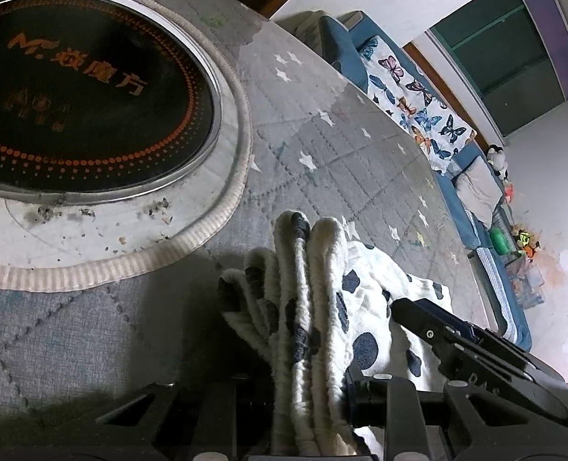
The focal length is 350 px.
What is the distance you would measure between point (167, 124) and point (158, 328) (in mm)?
135

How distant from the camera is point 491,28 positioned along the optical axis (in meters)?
2.340

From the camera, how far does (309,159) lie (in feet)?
0.994

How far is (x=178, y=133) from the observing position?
212mm

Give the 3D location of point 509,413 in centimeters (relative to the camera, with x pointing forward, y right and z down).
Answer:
(6.4, 5.8, 4.5)

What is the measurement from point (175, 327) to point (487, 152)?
11.719ft

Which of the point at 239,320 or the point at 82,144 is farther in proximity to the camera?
the point at 82,144

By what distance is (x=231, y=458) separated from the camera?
0.183 feet

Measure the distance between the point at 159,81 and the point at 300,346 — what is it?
21.7 centimetres

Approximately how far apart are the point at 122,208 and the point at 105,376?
0.266 ft

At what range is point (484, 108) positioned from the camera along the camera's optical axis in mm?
2847

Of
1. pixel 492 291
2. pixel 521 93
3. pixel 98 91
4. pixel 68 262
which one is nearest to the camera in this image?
pixel 68 262

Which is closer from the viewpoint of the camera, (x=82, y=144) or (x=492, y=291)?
(x=82, y=144)

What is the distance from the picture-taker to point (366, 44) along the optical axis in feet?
6.033

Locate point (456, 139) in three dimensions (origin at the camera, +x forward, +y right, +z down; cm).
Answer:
(231.0, 128.0, -73.6)

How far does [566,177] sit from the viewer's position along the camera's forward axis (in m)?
2.512

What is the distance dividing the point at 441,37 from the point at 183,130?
3224 mm

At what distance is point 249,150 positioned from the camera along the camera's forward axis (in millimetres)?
249

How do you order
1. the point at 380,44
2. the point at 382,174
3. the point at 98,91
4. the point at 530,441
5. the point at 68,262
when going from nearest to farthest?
the point at 530,441, the point at 68,262, the point at 98,91, the point at 382,174, the point at 380,44

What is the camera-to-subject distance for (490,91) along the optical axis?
2873 millimetres

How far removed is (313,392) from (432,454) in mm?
46

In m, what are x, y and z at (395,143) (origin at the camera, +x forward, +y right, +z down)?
(0.552, 0.186, -0.154)

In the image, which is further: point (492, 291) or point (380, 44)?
point (492, 291)
